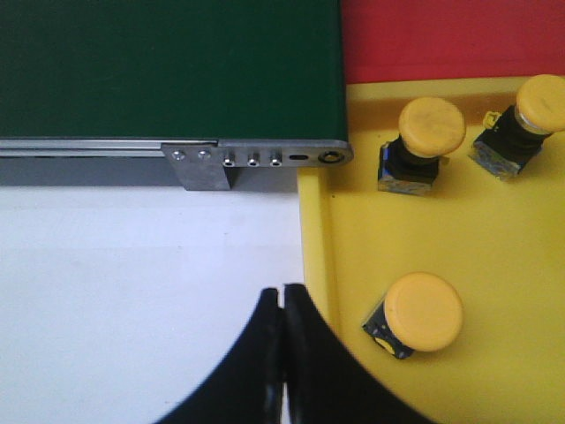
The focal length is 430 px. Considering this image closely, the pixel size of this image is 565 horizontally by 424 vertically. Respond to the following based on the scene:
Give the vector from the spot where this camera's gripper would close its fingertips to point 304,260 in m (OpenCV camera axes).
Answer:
(0.012, 0.004, 0.155)

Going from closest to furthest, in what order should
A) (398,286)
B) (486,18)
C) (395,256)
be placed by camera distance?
(398,286), (395,256), (486,18)

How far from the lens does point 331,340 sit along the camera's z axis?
0.281ft

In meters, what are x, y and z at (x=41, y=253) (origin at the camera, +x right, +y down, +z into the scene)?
(-0.167, 0.036, 0.306)

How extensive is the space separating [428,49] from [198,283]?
262mm

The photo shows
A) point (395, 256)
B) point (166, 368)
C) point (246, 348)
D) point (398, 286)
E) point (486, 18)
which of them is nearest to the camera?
point (246, 348)

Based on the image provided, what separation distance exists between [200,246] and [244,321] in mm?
61

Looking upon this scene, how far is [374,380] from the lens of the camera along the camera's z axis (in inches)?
2.86

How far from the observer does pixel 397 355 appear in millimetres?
246

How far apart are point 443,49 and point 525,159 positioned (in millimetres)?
122

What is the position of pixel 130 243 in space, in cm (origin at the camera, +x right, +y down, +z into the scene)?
(-10.6, 2.9, 30.8)

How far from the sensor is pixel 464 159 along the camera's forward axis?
1.065 feet

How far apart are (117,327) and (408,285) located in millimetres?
189

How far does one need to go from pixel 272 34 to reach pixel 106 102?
0.368 ft

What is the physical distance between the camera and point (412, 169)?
0.929 feet

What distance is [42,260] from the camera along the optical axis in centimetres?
30.4

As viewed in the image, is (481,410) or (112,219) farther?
(112,219)

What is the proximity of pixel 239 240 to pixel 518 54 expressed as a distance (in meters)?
0.274

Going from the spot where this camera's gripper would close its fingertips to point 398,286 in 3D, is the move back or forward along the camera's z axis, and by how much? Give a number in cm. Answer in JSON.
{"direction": "forward", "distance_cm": 10.2}

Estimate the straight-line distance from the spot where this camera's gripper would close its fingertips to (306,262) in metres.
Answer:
0.155

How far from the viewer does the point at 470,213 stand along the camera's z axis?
0.310 metres

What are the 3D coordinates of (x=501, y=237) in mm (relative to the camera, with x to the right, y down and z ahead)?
(154, 24, 303)

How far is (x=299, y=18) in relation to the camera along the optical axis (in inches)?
11.27

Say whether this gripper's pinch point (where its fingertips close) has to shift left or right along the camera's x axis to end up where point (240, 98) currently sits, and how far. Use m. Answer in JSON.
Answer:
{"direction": "left", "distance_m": 0.027}

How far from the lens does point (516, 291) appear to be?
29.0 cm

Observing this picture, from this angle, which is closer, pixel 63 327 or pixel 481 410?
pixel 481 410
